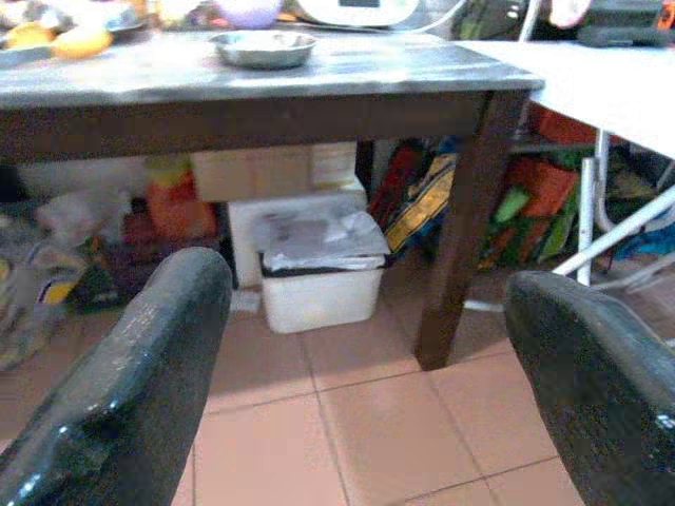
Question: Tell me if the dark wooden table at pixel [263, 91] is farther away than the point at [249, 323].
Answer: no

Question: What's the depth of the point at [285, 216] in this frame?
Answer: From the viewpoint of this photo, the point at [285, 216] is 44.8 in away.

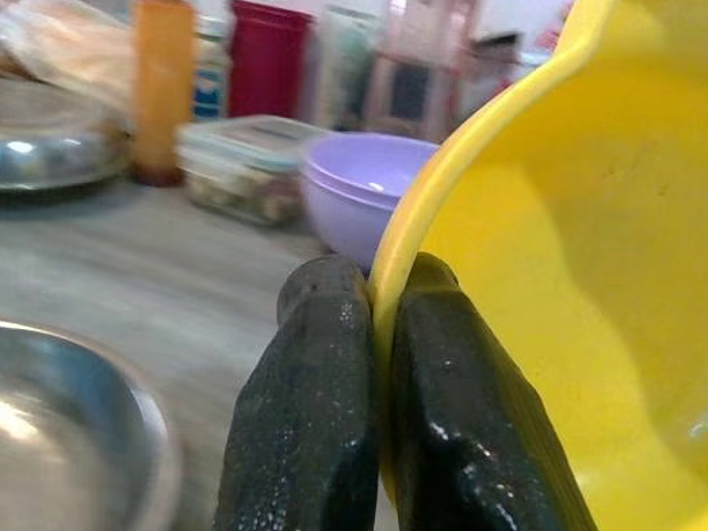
Question: Tell me if the yellow bowl at pixel [584, 285] is farther away than the point at [58, 252].
Answer: no

Question: What's the depth of the point at [635, 237] in this frame?
Answer: From the viewpoint of this photo, the point at [635, 237] is 5.2 in away.

